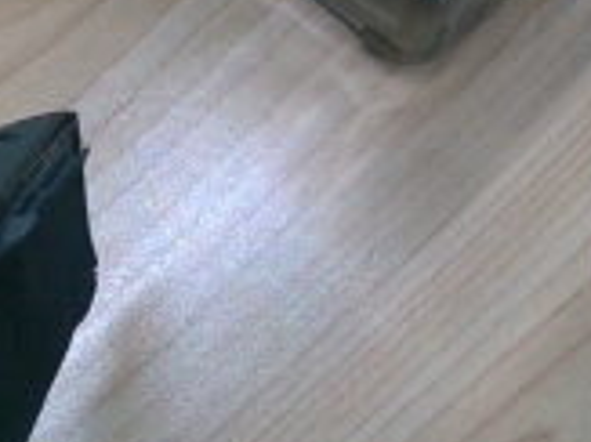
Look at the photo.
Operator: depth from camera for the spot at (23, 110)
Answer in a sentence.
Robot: The spot at (23, 110) sits 143 millimeters from the camera.
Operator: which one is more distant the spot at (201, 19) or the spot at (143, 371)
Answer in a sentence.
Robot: Of the two, the spot at (201, 19) and the spot at (143, 371), the farther is the spot at (201, 19).
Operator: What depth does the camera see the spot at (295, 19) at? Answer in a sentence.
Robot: The distance from the camera to the spot at (295, 19) is 155 millimeters.
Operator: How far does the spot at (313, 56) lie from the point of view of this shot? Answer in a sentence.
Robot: The spot at (313, 56) lies at roughly 153 millimeters from the camera.
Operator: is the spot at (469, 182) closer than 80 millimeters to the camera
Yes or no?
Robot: No
